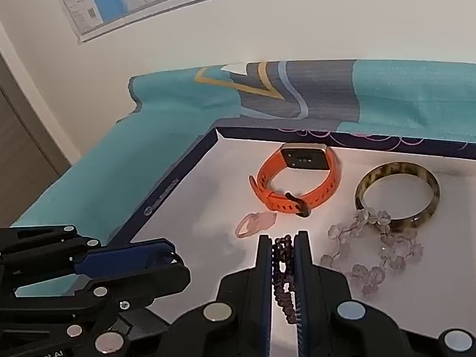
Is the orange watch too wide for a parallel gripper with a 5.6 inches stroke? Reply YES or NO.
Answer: NO
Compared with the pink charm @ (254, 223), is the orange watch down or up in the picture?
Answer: up
